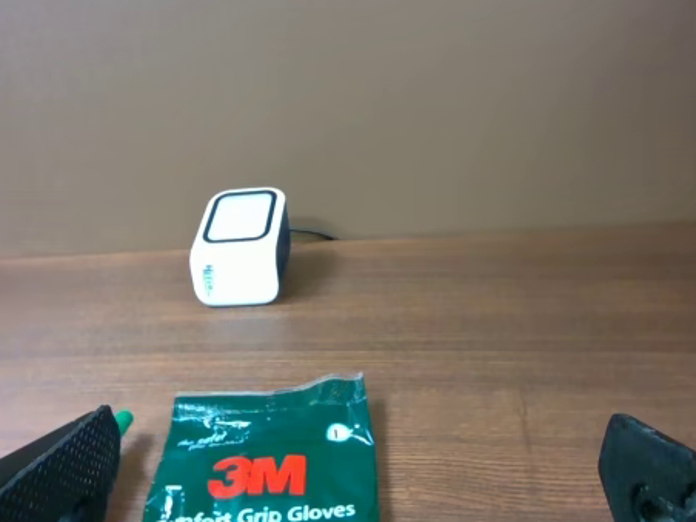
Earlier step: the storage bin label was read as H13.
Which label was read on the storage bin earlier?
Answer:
H13
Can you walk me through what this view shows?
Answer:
A wood-grained surface sits against a plain beige-grey background. A small white device with a dark-edged square on top stands towards the back with a cable behind it, and a green packet with red lettering lies nearer the camera. Dark gripper fingers show at the lower left and lower right edges.
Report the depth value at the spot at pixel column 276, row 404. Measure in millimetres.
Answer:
353 millimeters.
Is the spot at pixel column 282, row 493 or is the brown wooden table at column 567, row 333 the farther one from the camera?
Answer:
The brown wooden table at column 567, row 333.
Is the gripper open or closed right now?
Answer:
It is open.
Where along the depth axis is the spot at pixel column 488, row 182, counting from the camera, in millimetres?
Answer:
595 millimeters.
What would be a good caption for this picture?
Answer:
A green 3M glove packet and a small white device on a wooden surface, seen from a gripper.
